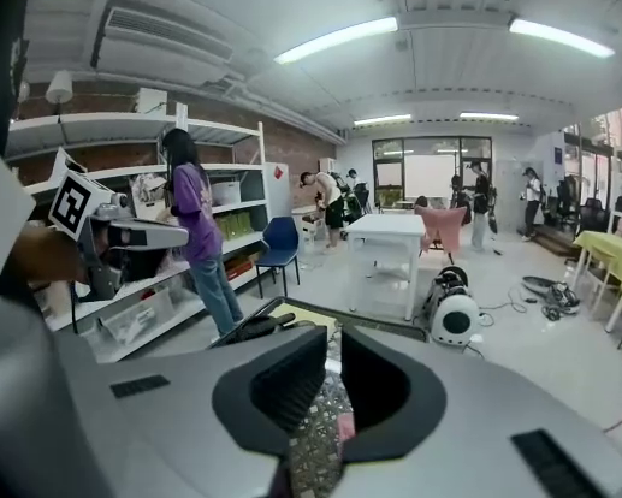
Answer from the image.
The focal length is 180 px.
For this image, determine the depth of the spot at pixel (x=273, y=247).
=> Around 2.17 meters
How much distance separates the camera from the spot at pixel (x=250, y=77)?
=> Around 1.77 meters
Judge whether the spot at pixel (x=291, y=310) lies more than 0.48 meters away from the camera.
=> Yes
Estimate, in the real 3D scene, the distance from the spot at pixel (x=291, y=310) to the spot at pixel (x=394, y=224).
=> Around 1.14 meters
